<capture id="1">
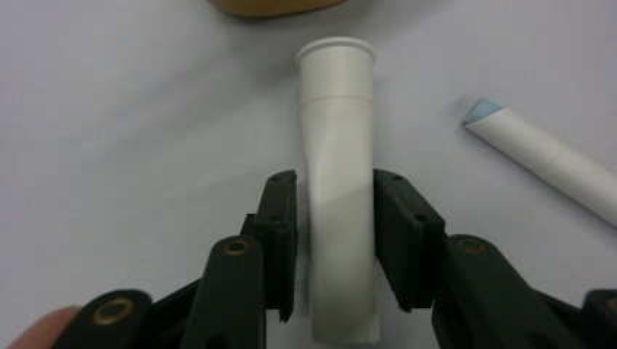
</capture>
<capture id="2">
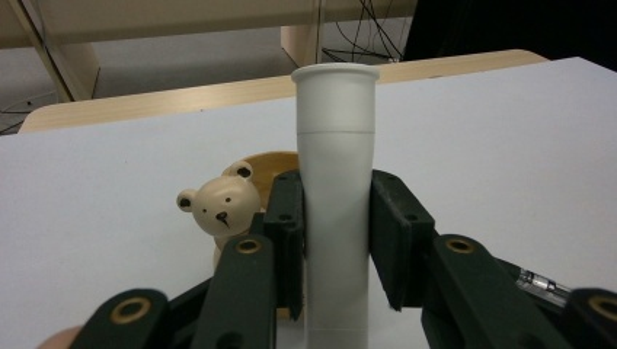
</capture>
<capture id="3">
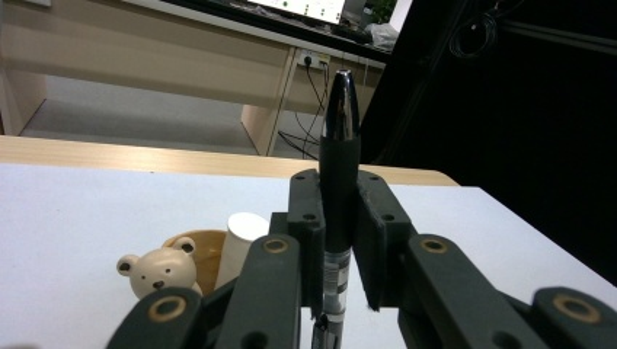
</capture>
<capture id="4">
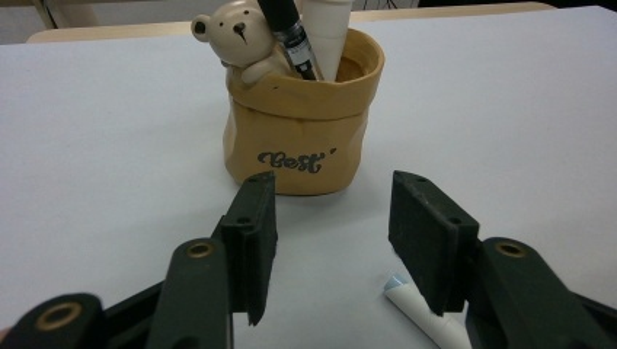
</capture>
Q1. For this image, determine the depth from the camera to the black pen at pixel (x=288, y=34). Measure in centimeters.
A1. 11.9 centimeters

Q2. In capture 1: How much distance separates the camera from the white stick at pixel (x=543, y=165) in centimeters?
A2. 10.4 centimeters

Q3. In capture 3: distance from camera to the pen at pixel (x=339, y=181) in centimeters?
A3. 9.6 centimeters

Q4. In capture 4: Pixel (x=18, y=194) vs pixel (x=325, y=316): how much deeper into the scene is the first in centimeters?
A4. 3.5 centimeters

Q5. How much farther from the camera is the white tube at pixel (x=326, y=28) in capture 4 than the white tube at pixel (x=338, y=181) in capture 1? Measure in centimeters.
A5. 7.2 centimeters

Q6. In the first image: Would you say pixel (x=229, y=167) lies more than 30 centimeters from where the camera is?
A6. no

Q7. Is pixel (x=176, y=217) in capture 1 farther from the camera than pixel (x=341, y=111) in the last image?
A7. no

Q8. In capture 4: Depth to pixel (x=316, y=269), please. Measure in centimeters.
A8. 15.9 centimeters

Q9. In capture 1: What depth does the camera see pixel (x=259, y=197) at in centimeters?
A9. 11.7 centimeters

